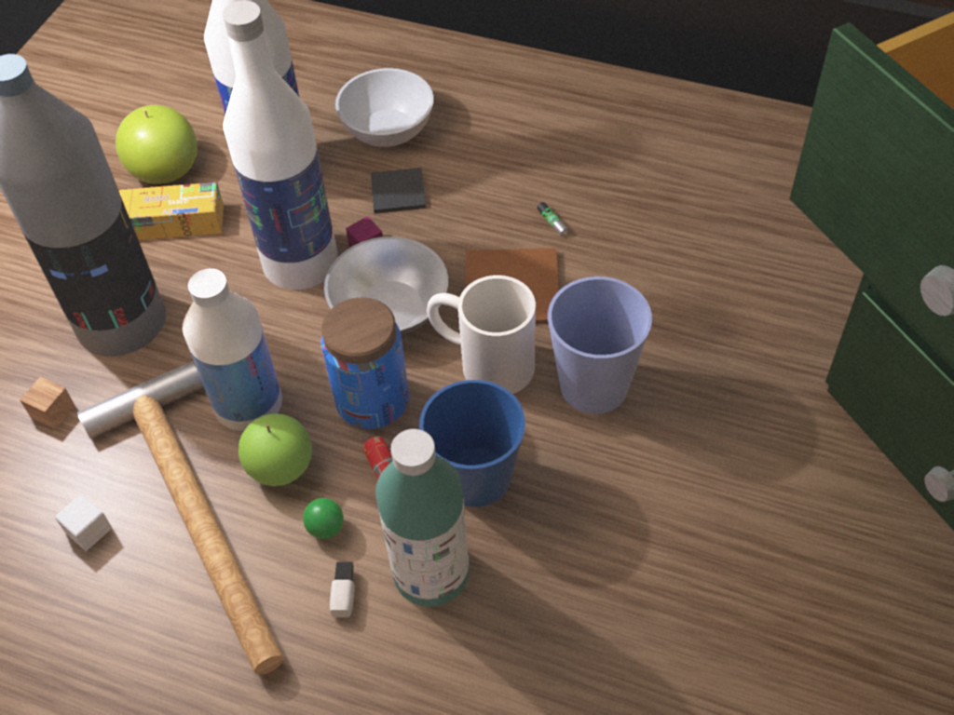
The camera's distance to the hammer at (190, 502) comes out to 0.992 m.
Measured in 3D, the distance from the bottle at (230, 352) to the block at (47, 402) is 0.204 m.
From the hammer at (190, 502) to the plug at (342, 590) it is 0.154 m.
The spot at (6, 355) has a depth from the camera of 1.123 m.
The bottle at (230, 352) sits 0.971 m from the camera.
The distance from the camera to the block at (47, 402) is 1.053 m.
